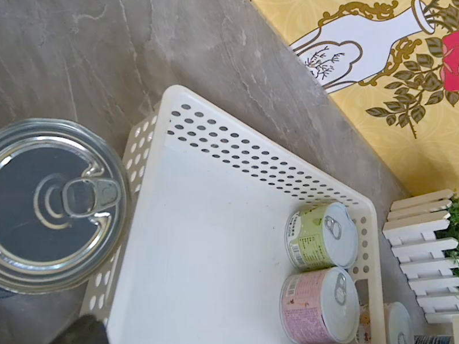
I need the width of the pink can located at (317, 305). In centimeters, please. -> 9.3 cm
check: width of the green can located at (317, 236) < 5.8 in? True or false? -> true
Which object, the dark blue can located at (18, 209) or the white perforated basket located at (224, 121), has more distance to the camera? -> the white perforated basket
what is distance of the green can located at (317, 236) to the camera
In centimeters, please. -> 46.5 cm
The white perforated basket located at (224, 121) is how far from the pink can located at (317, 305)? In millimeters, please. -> 219 mm
